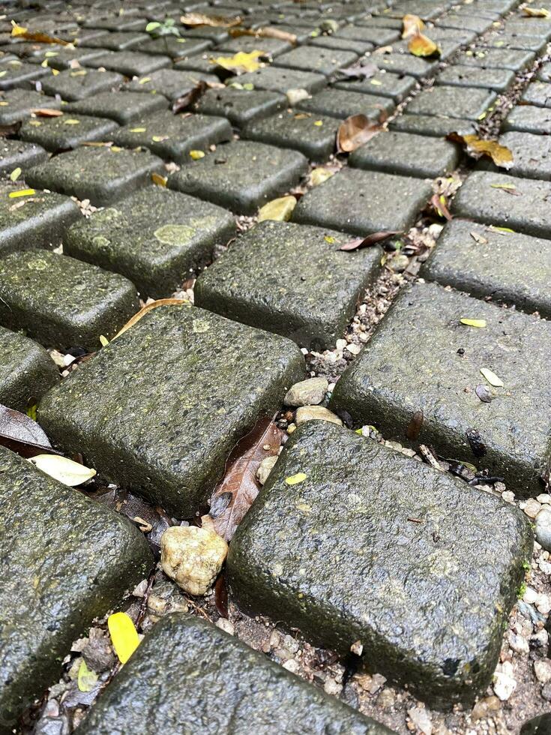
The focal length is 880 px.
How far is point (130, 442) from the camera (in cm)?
34.8
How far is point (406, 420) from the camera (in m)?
0.368
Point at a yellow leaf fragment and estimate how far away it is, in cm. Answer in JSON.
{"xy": [123, 635], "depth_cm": 30.6}
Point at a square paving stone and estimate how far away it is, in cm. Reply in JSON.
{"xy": [383, 560], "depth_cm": 30.9}
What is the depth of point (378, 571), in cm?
30.6
